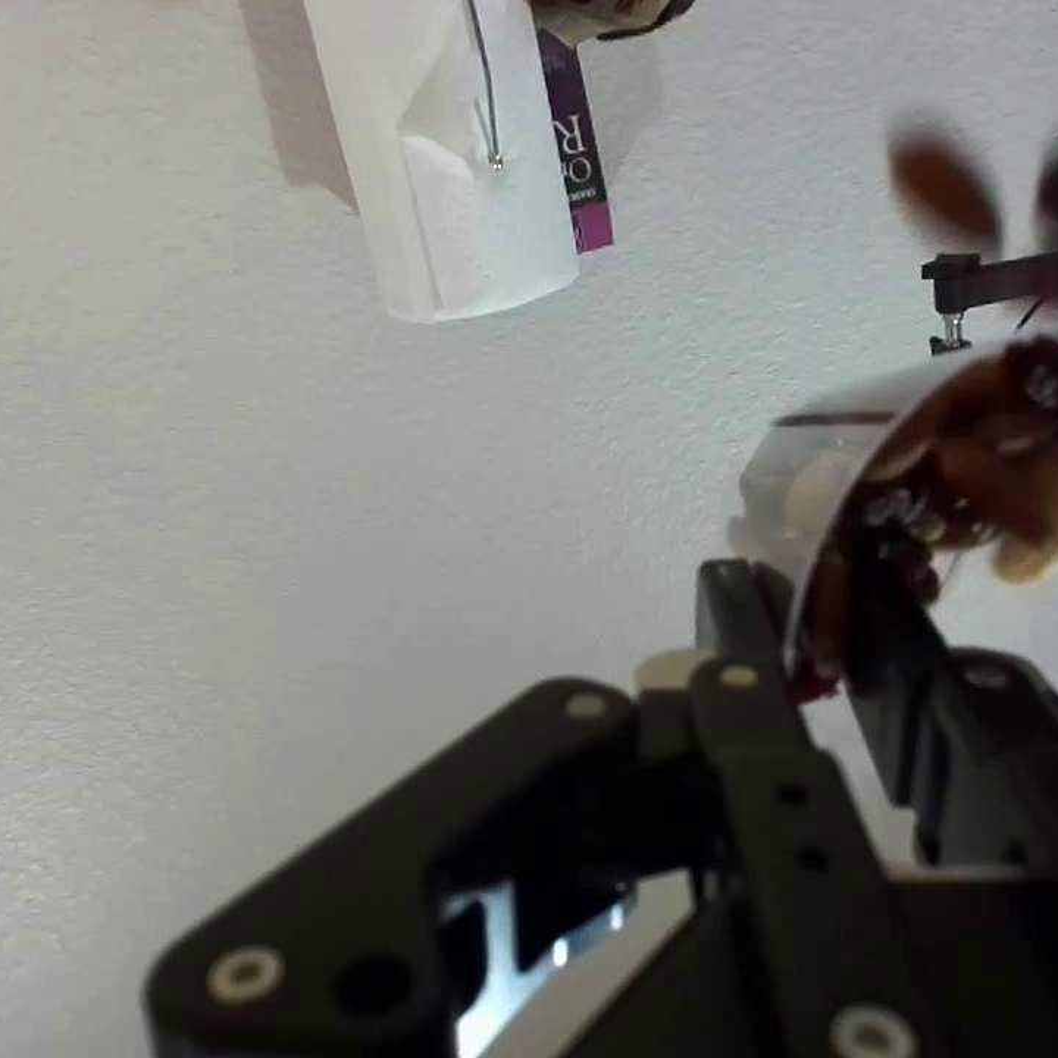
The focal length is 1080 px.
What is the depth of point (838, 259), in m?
0.993
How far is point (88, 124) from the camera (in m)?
0.878
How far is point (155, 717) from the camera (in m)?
1.026
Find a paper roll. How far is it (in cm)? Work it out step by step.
Pixel: (465, 218)
Edges: (346, 167), (550, 126)
Size in pixels = sqrt((550 - 346)**2 + (167 - 126)**2) = 208 px
Real size ~ 13.7 cm
Distance from the camera = focal length * real size / size in pixels = 1080 * 13.7 / 208 = 71.1 cm
